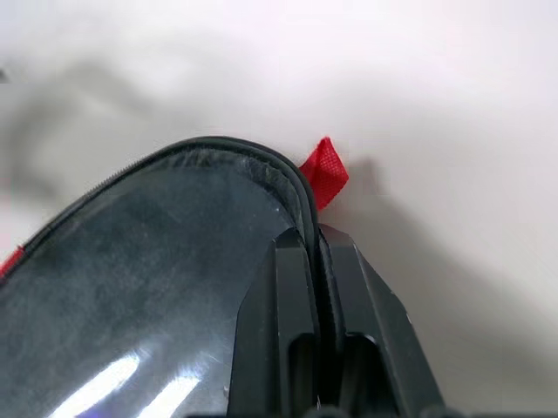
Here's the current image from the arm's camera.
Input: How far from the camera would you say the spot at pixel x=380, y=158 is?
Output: 5.3 inches
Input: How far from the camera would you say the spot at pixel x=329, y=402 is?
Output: 2.6 inches
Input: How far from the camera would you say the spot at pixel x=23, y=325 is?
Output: 5.6 inches
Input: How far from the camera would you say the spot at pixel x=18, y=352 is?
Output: 5.4 inches
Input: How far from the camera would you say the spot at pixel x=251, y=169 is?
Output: 4.8 inches
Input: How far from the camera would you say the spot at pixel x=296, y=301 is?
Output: 2.5 inches
